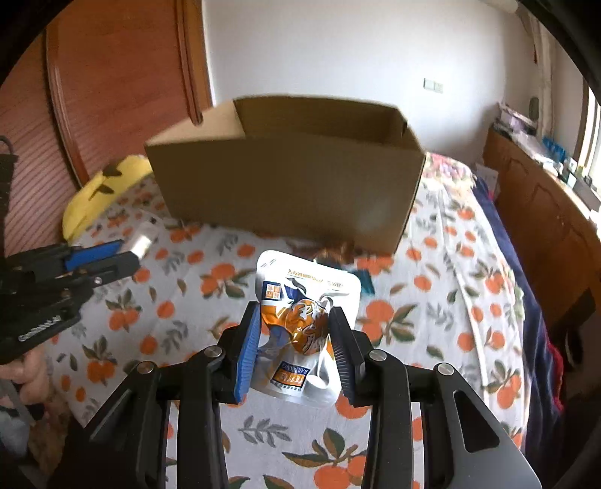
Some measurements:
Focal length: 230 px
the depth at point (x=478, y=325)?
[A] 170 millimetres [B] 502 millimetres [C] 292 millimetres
[A]
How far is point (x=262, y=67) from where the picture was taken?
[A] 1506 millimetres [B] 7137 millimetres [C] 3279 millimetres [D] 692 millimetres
[A]
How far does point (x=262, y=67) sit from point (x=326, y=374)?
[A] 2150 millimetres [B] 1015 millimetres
[A]
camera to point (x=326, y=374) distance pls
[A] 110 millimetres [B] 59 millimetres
[A]
